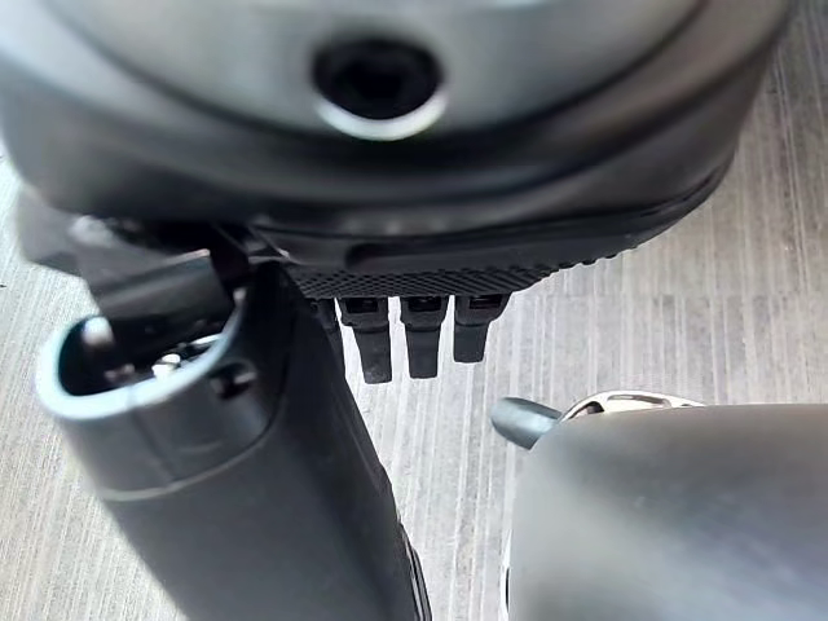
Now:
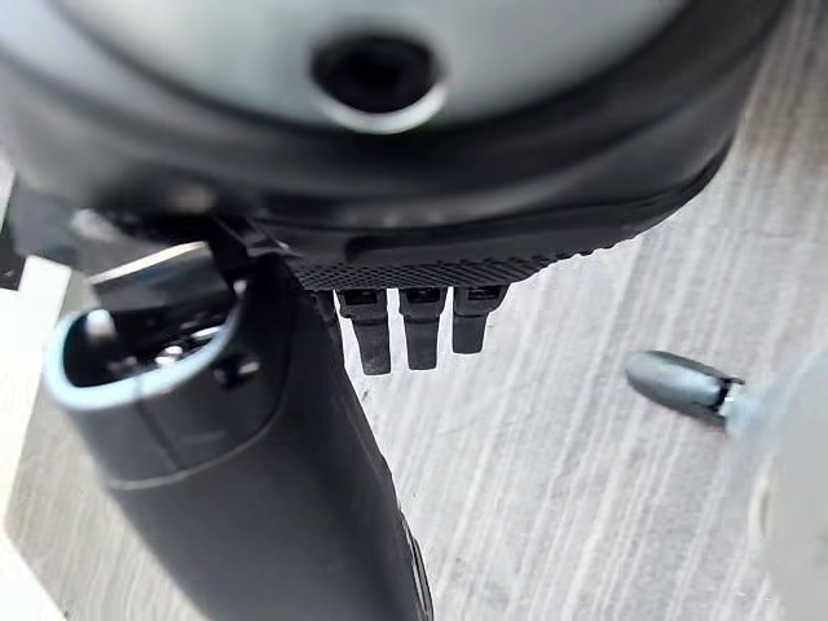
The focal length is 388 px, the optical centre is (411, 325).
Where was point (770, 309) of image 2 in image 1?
[600, 350]
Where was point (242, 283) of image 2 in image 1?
on the gripper
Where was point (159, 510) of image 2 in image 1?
on the gripper
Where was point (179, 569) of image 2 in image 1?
on the gripper
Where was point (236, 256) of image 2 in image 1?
on the gripper
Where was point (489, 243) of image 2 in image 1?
on the gripper
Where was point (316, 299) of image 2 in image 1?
on the gripper
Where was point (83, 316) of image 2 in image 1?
on the gripper
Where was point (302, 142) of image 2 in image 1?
on the gripper
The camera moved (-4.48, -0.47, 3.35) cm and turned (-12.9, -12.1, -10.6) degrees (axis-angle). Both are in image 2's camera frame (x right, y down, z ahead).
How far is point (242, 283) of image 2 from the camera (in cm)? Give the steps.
Match in image 1: it moves with the camera, so can't triangulate
Depth ≈ 5.7 cm
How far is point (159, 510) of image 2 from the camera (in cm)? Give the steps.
Match in image 1: it moves with the camera, so can't triangulate
Depth ≈ 5.5 cm
